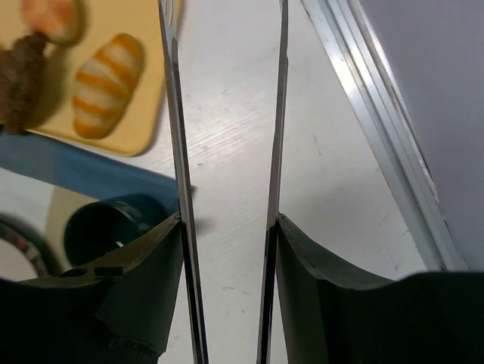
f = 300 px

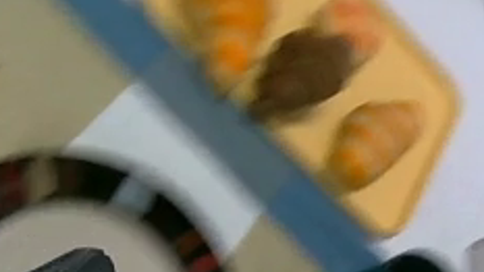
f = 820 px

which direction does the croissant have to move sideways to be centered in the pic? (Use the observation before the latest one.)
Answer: right
